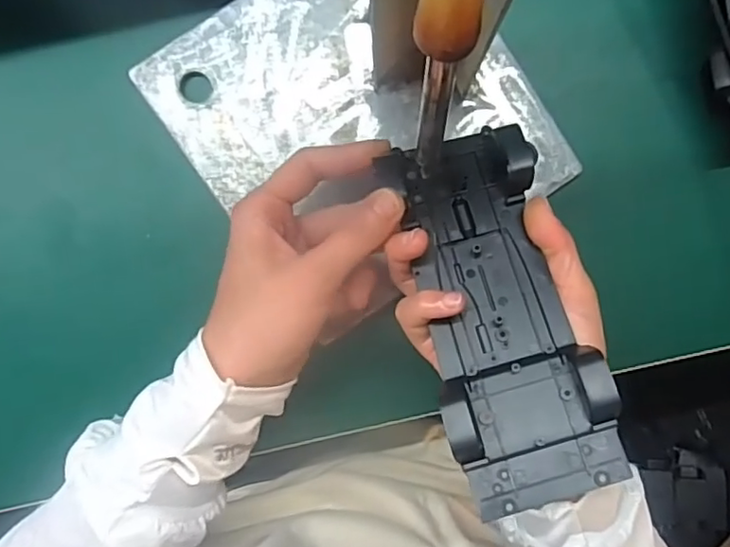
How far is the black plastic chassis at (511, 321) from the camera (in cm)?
29.7
